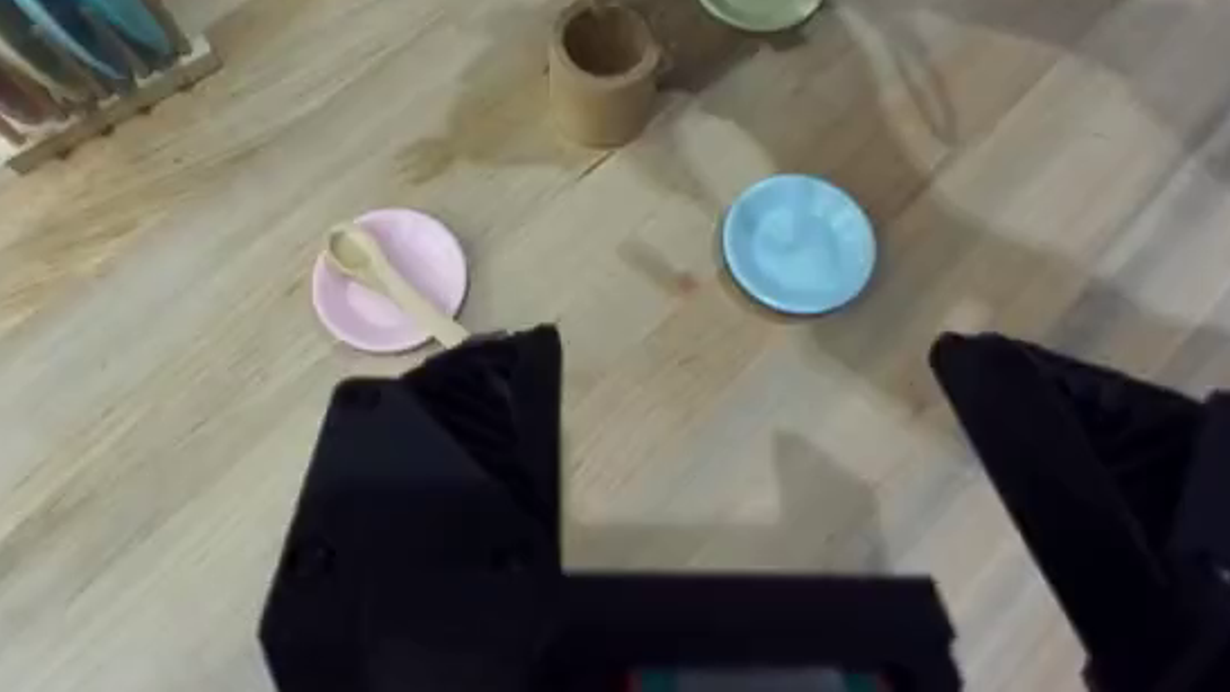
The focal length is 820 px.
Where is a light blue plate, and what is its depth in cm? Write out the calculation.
Location: (798, 240)
Endpoints: (724, 244), (875, 244)
Apparent size = 875 - 724 = 151 px
True size ~ 7.9 cm
Depth = focal length * true size / apparent size = 820 * 7.9 / 151 = 42.9 cm
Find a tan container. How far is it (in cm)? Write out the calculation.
Location: (602, 46)
Endpoints: (605, 7), (605, 147)
Apparent size = 147 - 7 = 140 px
True size ~ 7.3 cm
Depth = focal length * true size / apparent size = 820 * 7.3 / 140 = 42.8 cm
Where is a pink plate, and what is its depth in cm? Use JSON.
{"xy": [361, 318], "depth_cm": 41.9}
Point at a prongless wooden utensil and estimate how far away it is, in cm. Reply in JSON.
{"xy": [352, 249], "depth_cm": 42.4}
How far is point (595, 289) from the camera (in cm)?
43.2
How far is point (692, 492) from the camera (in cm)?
39.4
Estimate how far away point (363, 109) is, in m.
0.472
